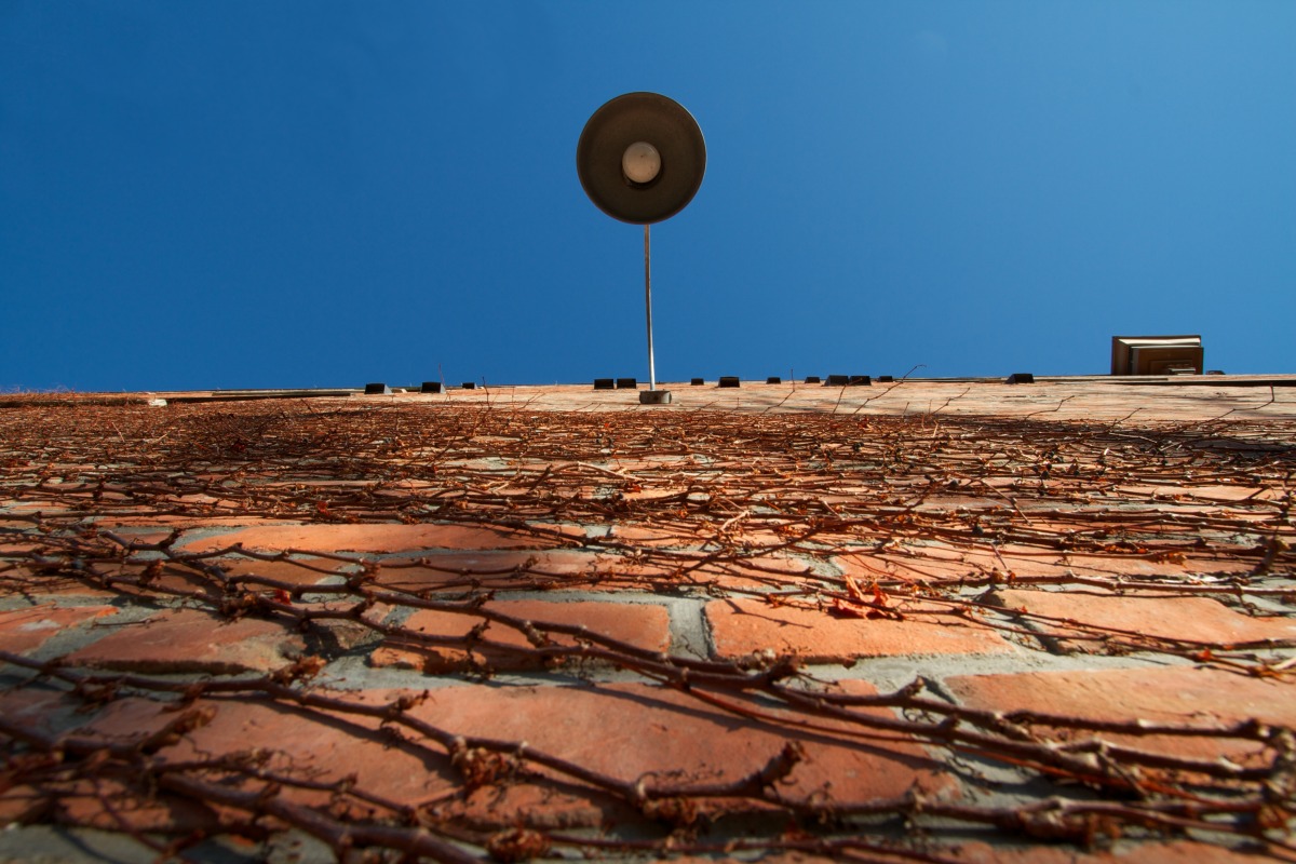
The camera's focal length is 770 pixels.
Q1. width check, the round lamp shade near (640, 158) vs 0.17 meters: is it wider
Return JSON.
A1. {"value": true}

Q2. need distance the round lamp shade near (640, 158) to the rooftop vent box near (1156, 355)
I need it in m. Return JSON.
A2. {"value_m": 3.13}

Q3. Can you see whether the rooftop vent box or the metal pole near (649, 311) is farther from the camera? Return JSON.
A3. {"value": "rooftop vent box"}

